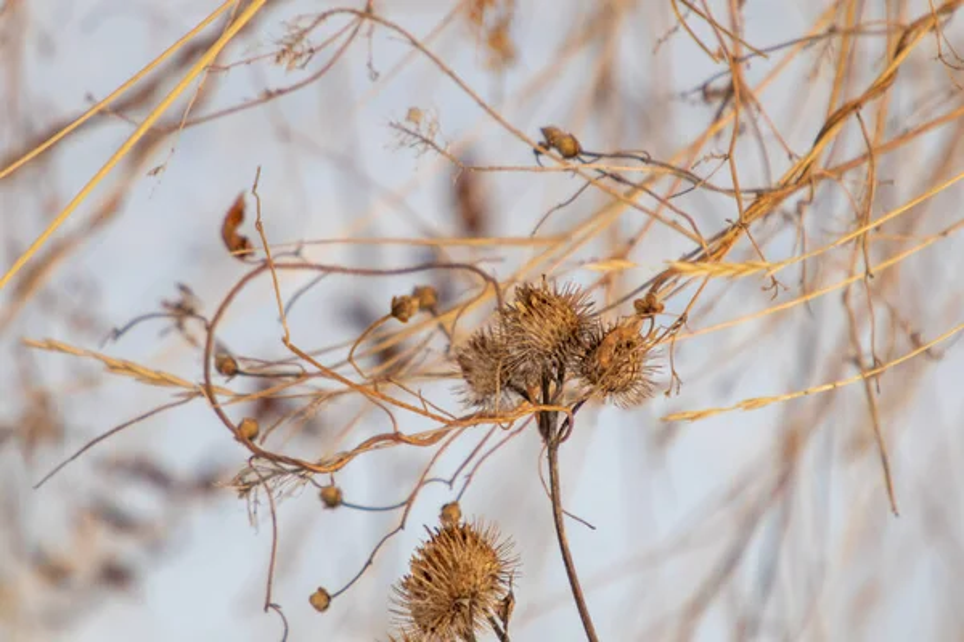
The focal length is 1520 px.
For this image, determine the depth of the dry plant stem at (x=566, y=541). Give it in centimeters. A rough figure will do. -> 31
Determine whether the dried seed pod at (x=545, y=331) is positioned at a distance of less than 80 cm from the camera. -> yes
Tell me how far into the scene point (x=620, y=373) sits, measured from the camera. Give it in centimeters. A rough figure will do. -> 33
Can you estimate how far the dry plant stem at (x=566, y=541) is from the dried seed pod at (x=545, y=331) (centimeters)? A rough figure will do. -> 5
